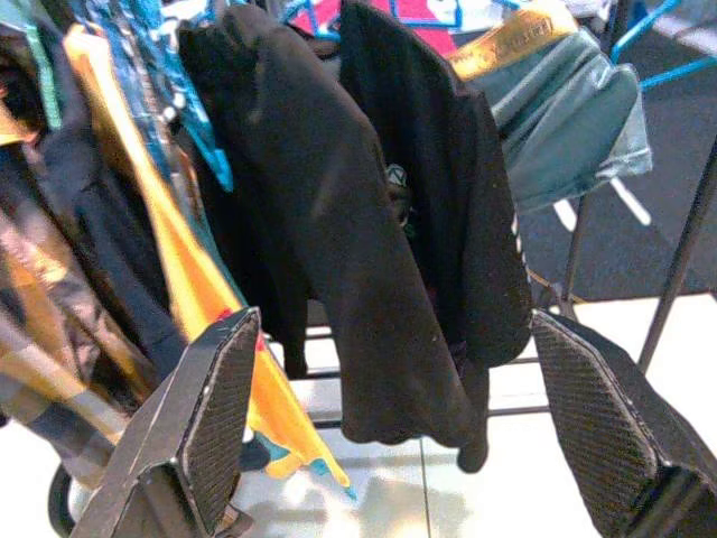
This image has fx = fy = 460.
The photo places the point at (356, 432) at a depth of 0.50 m.
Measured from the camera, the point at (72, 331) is 0.46 m away.
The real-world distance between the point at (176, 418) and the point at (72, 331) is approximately 0.47 m.
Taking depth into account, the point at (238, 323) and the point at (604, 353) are 0.08 m apart.
